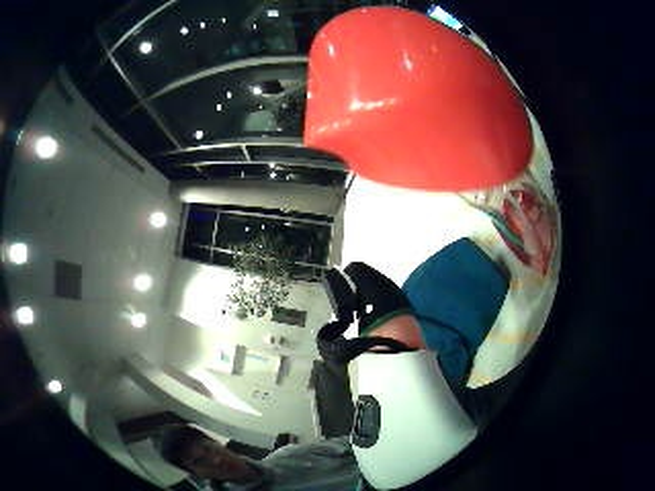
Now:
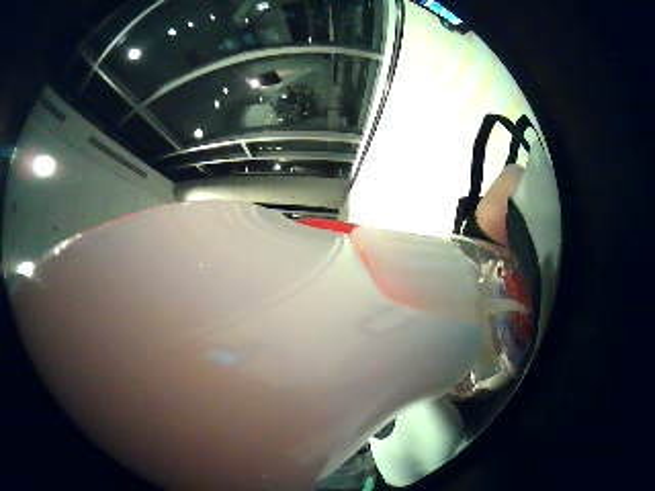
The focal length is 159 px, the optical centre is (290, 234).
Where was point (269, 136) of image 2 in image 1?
[269, 141]
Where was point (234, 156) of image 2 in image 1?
[233, 159]
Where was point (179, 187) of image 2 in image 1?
[174, 185]
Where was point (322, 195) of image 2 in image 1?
[316, 203]
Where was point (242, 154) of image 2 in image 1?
[241, 157]
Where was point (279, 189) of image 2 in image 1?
[275, 194]
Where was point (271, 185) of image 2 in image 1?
[267, 190]
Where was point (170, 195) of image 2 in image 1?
[166, 193]
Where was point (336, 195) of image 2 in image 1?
[331, 203]
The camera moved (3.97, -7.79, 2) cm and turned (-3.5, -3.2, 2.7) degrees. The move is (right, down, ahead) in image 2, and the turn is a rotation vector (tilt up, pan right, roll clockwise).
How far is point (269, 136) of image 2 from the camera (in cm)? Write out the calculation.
Same point in image 1: (269, 141)
Lens distortion: too large to triangulate
Depth ≈ 203.0 cm
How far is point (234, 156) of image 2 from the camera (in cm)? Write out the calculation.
Same point in image 1: (233, 159)
Lens distortion: too large to triangulate
Depth ≈ 254.2 cm
